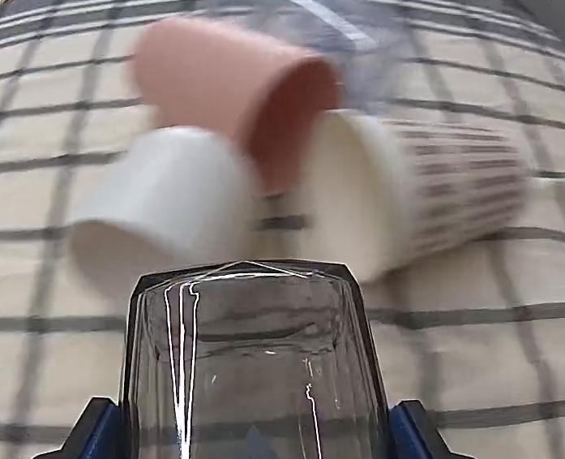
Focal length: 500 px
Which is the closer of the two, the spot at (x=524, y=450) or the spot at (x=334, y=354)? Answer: The spot at (x=334, y=354).
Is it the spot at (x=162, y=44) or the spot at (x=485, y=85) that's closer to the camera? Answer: The spot at (x=162, y=44).
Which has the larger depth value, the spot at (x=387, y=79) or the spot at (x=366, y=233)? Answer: The spot at (x=387, y=79).
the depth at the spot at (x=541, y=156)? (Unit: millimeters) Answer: 291 mm.
